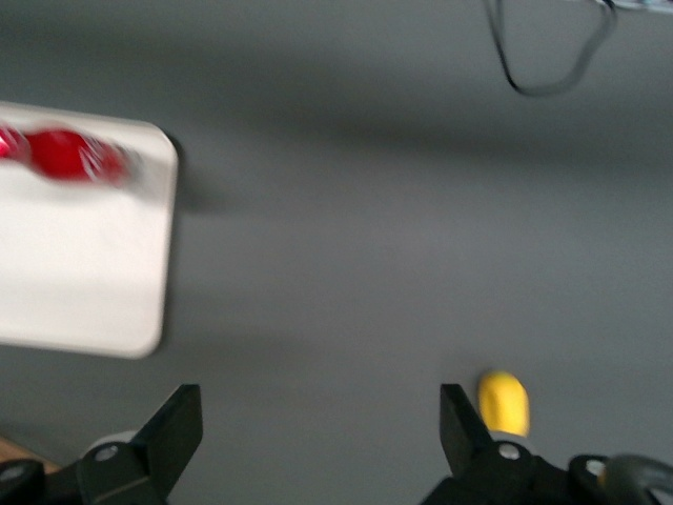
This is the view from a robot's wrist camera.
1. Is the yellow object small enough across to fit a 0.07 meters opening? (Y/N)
Y
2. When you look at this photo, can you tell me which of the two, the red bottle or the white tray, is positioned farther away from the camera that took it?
white tray
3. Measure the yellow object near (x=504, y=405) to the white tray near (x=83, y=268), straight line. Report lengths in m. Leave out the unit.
0.515
